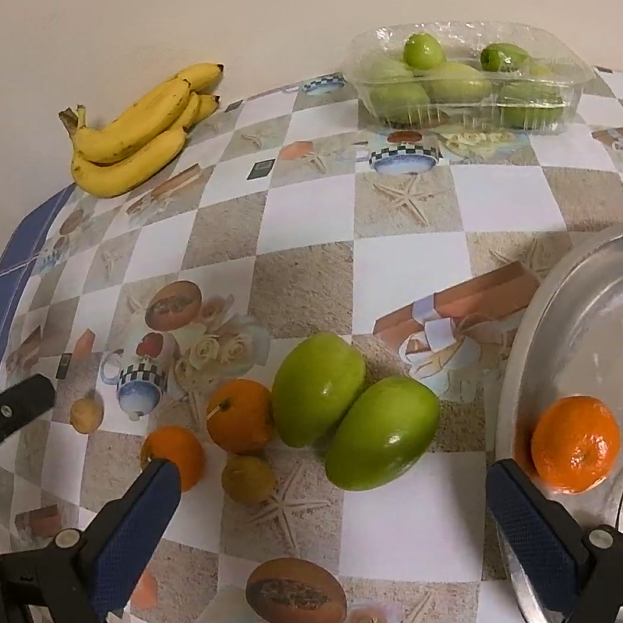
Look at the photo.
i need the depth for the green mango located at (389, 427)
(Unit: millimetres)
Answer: about 138 millimetres
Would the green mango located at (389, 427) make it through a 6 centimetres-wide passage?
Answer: yes
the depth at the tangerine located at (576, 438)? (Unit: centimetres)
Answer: about 11.3 centimetres
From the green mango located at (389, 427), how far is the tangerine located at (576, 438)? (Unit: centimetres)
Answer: about 7.6 centimetres
